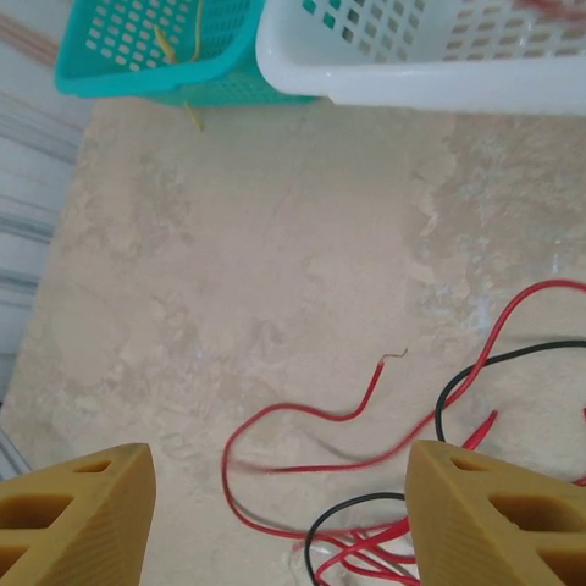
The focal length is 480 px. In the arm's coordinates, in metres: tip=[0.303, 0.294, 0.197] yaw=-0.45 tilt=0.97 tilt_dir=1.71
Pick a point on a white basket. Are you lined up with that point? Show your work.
White basket: at (497, 39)
Going straight down, the gripper lands at: (522, 445)
Error right in the image: about 0.019 m (as if seen from straight overhead; perspective puts the point's pixel left of the landing spot)
Error up in the image: about 0.216 m
Image right, in the arm's axes = (cos(yaw), sin(yaw)) = (cos(-0.45), sin(-0.45)) = (0.900, -0.435)
Image up, in the arm's axes = (-sin(yaw), cos(yaw)) = (0.435, 0.900)
Move = error right * image right + error up * image up = 0.019 * (0.900, -0.435) + 0.216 * (0.435, 0.900) = (0.111, 0.186) m
Target = tip + move = (0.303, 0.294) + (0.111, 0.186) = (0.414, 0.480) m
Length of the move = sqrt(0.111^2 + 0.186^2) = 0.217 m
Lined up (within 0.02 m)? 0.217 >= 0.02, so no
